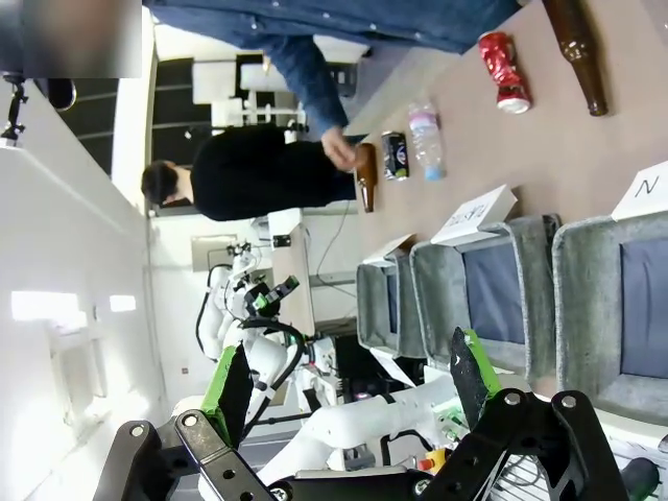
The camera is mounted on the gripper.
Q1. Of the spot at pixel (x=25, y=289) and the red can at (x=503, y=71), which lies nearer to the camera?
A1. the red can at (x=503, y=71)

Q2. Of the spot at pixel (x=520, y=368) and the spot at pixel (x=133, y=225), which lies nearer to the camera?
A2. the spot at pixel (x=520, y=368)

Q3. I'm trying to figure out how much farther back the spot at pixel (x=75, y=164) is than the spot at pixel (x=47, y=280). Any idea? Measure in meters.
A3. 0.60 m

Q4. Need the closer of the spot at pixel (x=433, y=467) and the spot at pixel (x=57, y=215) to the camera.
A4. the spot at pixel (x=433, y=467)

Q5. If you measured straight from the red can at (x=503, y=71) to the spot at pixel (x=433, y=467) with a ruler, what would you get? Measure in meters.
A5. 1.00 m

